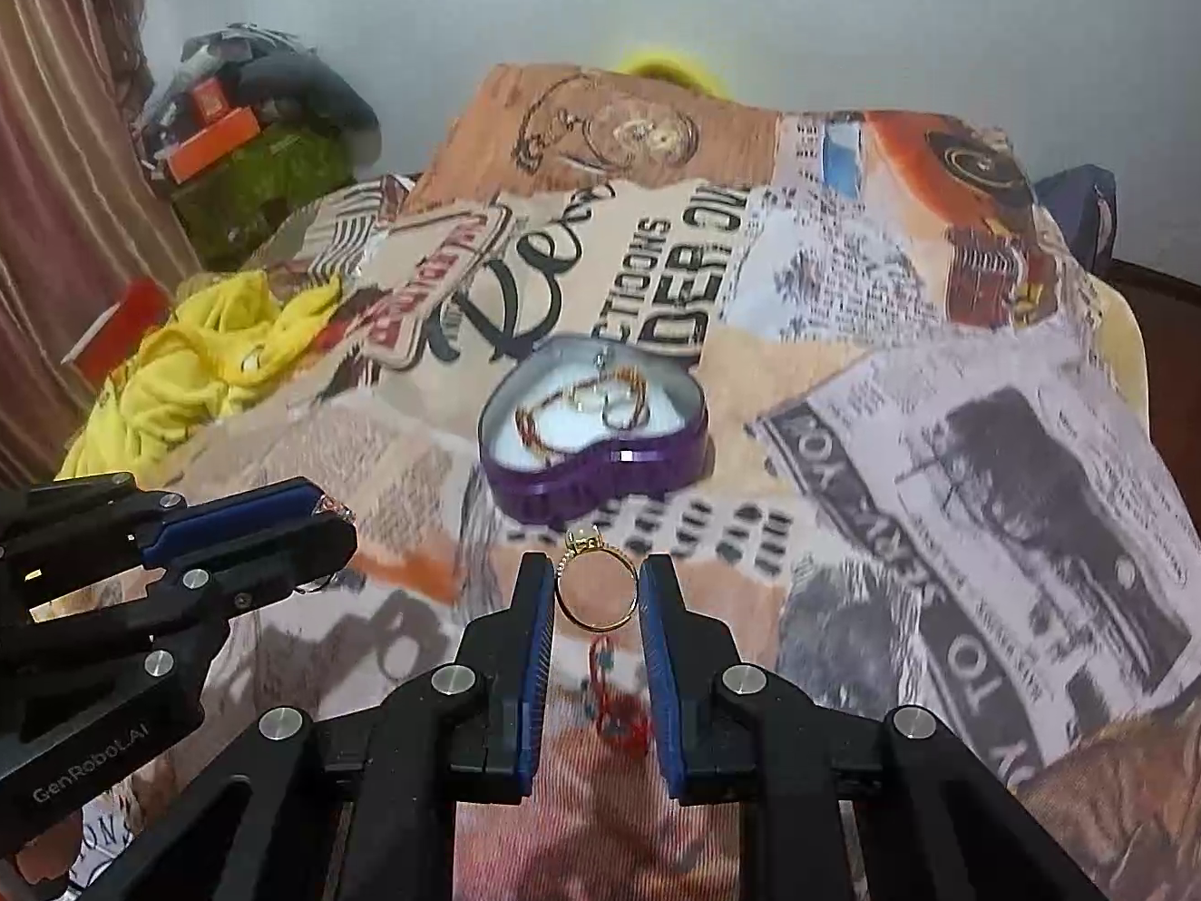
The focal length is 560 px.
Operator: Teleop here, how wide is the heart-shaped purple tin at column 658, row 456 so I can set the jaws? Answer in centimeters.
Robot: 10.1 cm
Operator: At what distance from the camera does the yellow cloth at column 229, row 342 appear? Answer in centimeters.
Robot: 55.2 cm
